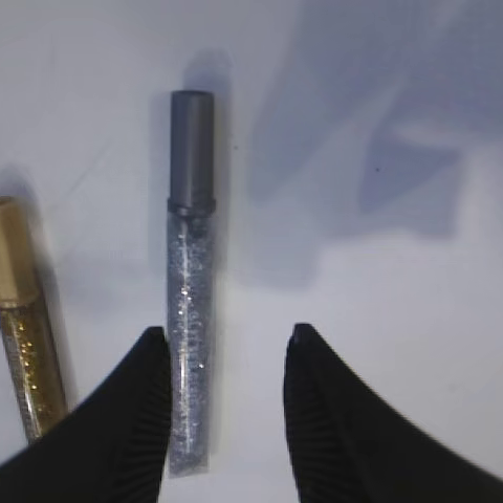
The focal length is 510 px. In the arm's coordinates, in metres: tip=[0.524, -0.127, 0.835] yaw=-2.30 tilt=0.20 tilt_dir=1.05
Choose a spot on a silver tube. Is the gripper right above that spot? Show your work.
Silver tube: pixel (188, 304)
Going straight down, the gripper lands at: (249, 253)
Gap right in the image ~ -0.018 m
Gap up in the image ~ -0.013 m
Image right, in the arm's axes = (cos(yaw), sin(yaw)) = (cos(-2.30), sin(-2.30)) = (-0.666, -0.746)
Image up, in the arm's axes = (-sin(yaw), cos(yaw)) = (0.746, -0.666)
Move = gap right * image right + gap up * image up = -0.018 * (-0.666, -0.746) + (-0.013) * (0.746, -0.666) = (0.002, 0.022) m
Goal = tip + move = (0.524, -0.127) + (0.002, 0.022) = (0.526, -0.105) m
Distance to move = sqrt(0.002**2 + 0.022**2) = 0.022 m
Lined up (within 0.02 m)? 0.022 >= 0.02, so no
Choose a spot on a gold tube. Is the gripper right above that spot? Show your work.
Gold tube: pixel (21, 326)
Going straight down, the gripper lands at: (249, 253)
Gap right in the image ~ -0.070 m
Gap up in the image ~ -0.024 m
Image right, in the arm's axes = (cos(yaw), sin(yaw)) = (cos(-2.30), sin(-2.30)) = (-0.666, -0.746)
Image up, in the arm's axes = (-sin(yaw), cos(yaw)) = (0.746, -0.666)
Move = gap right * image right + gap up * image up = -0.070 * (-0.666, -0.746) + (-0.024) * (0.746, -0.666) = (0.029, 0.068) m
Goal = tip + move = (0.524, -0.127) + (0.029, 0.068) = (0.553, -0.059) m
Distance to move = sqrt(0.029**2 + 0.068**2) = 0.074 m
Lined up (within 0.02 m)? 0.074 >= 0.02, so no
